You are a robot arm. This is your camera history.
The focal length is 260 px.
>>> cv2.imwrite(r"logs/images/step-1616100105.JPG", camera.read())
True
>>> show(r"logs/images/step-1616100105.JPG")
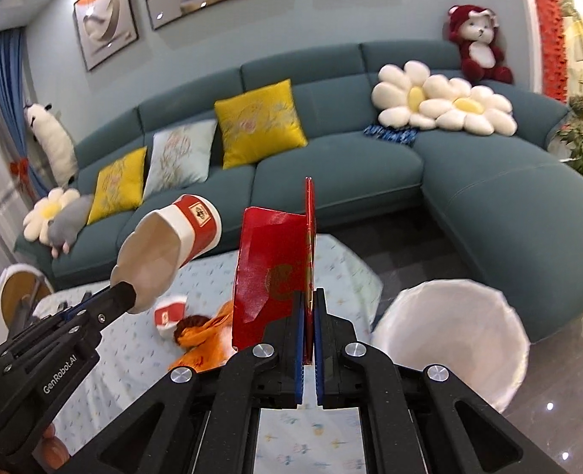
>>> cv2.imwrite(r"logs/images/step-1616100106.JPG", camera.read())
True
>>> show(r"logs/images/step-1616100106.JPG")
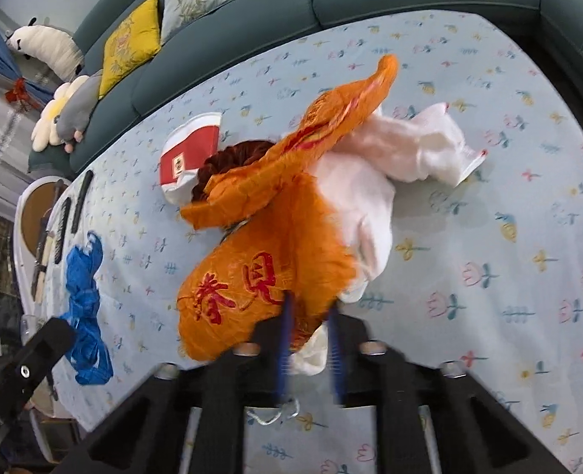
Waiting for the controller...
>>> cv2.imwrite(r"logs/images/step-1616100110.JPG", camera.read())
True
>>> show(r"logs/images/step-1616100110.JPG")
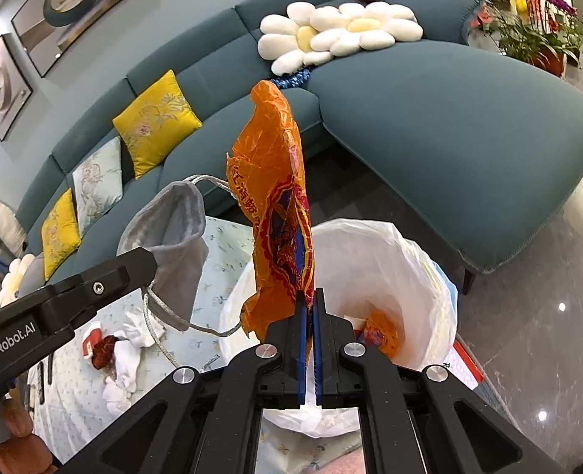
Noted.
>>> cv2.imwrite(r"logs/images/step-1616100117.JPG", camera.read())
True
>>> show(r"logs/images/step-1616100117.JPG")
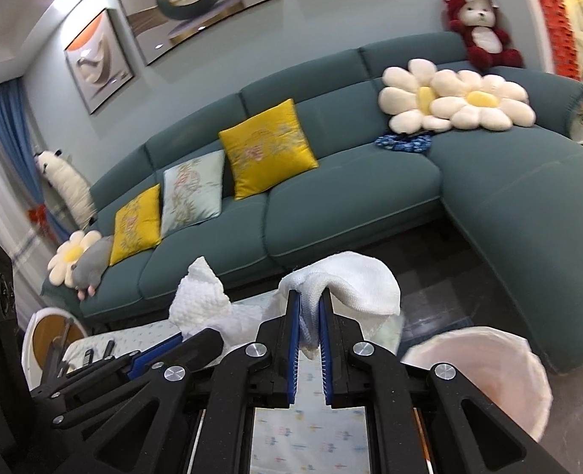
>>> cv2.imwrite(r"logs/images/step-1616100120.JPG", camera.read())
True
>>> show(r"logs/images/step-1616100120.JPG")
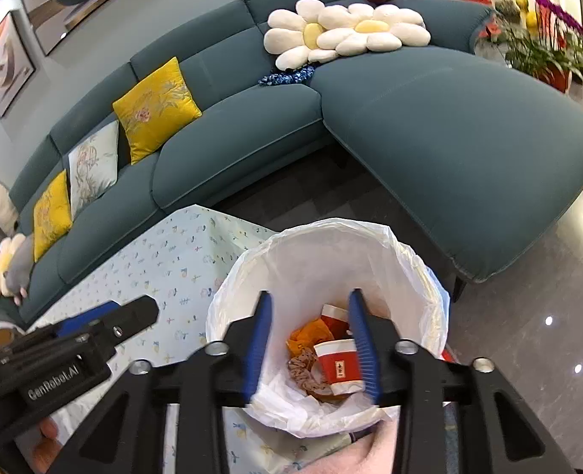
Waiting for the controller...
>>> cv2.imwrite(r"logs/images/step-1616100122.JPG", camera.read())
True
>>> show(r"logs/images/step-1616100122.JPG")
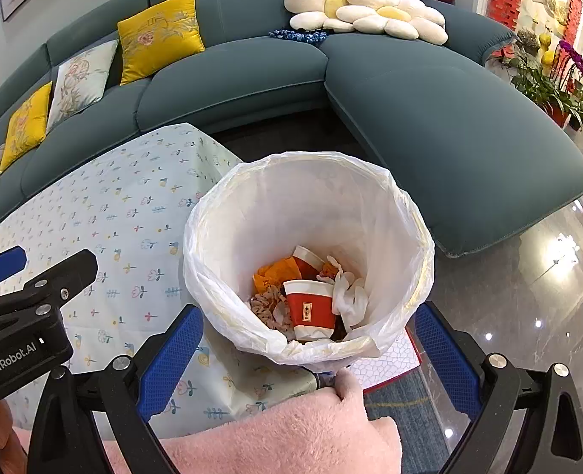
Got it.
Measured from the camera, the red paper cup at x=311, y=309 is 14.9 inches away.
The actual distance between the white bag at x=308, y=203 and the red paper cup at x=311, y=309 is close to 6.2 inches.
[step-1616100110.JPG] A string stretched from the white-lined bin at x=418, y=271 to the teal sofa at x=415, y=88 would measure 21.6 inches.
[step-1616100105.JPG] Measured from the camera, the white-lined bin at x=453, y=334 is 17.6 inches away.
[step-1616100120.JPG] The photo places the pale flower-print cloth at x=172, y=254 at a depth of 18.2 inches.
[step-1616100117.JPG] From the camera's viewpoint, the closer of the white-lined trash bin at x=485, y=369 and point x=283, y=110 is the white-lined trash bin at x=485, y=369.
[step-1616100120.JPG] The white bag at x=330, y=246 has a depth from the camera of 14.1 inches.
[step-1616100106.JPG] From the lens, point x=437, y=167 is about 5.1 inches away.
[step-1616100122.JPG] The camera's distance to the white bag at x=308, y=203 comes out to 15.3 inches.
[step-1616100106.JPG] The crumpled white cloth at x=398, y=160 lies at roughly 5.7 inches from the camera.
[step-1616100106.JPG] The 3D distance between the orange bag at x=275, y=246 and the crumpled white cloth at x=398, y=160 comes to 3.5 inches.
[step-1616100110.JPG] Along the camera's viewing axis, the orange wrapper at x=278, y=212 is 5.1 inches out.
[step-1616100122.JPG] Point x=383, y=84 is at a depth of 22.8 inches.
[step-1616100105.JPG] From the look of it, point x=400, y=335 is 17.5 inches from the camera.
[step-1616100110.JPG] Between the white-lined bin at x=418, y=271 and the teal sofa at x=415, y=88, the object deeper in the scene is the teal sofa.
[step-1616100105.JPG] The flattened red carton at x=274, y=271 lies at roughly 5.4 inches from the camera.
